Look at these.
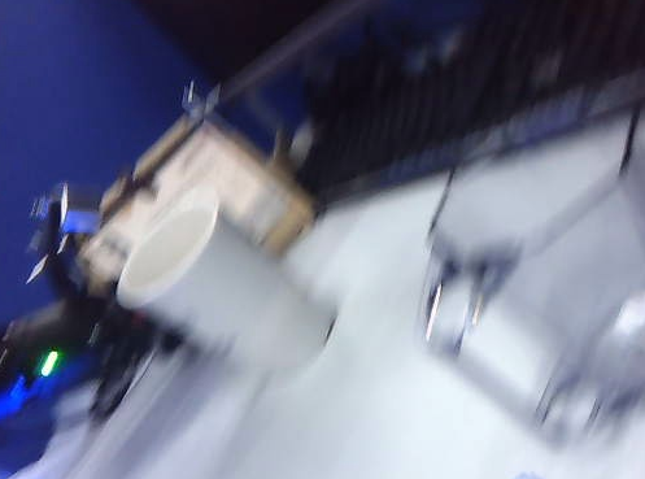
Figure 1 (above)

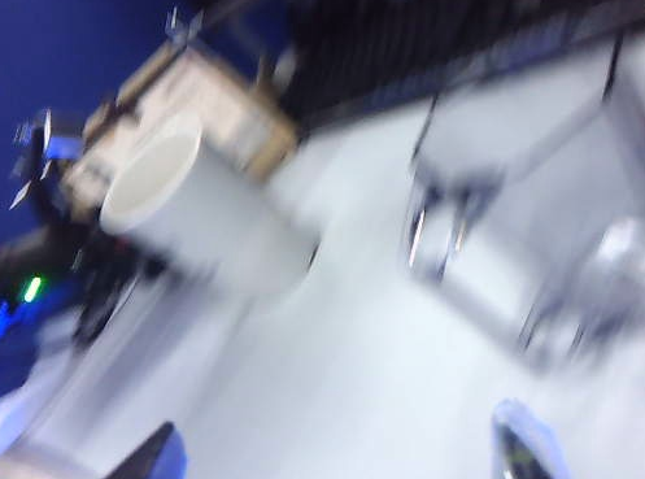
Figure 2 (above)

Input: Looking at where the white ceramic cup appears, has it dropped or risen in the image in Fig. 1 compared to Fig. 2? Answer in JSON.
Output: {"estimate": "dropped"}
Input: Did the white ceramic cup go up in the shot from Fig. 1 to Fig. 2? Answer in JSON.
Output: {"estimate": "yes"}
